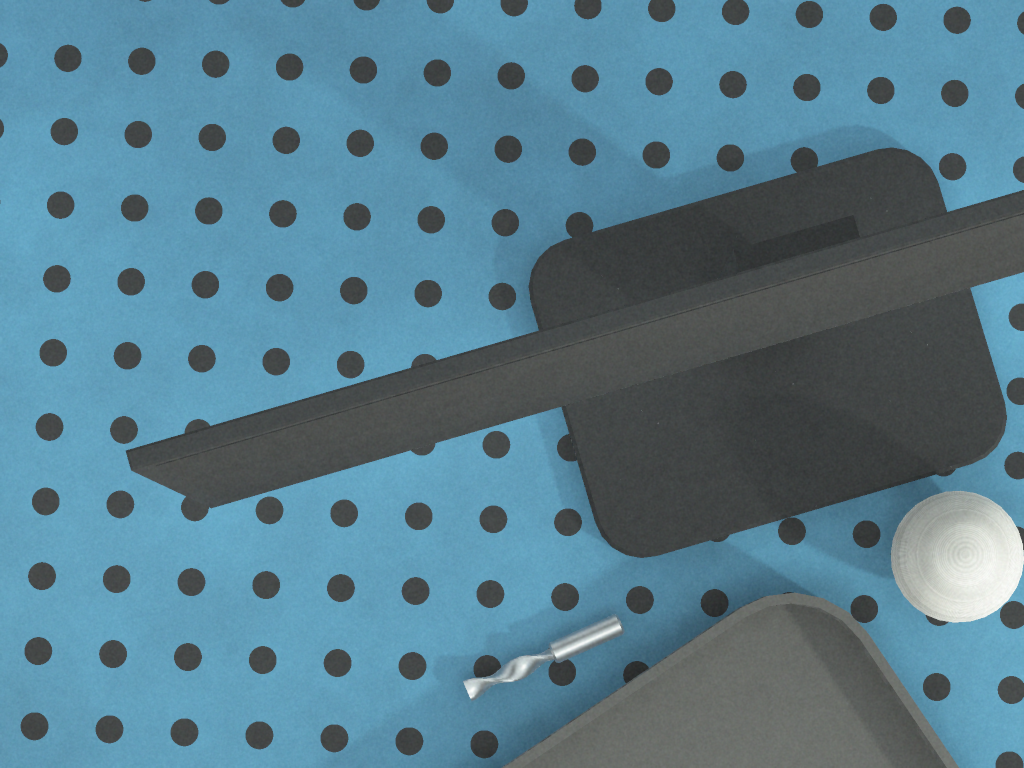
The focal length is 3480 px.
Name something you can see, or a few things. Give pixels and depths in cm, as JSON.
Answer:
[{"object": "ball", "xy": [957, 556], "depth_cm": 172.8}]

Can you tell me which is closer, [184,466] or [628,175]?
[184,466]

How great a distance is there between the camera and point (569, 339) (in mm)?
1331

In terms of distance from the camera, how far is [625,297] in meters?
1.794

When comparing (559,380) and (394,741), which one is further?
(394,741)

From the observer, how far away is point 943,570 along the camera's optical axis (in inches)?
68.10

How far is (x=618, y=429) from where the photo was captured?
1789mm

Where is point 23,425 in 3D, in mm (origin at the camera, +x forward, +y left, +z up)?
(1799, 253, -21)

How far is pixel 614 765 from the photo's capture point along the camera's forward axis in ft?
5.850

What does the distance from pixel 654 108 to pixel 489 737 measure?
13.28 inches

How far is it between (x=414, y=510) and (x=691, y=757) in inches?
7.51

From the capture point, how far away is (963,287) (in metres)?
1.669

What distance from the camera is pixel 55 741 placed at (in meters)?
1.787

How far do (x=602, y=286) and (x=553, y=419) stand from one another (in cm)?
7.3

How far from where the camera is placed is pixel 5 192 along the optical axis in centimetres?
180.9

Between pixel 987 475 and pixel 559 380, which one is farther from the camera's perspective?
pixel 987 475

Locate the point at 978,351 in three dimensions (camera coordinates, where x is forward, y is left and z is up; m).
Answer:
(1.792, -0.240, 0.017)

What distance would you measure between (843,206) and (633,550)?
0.209m
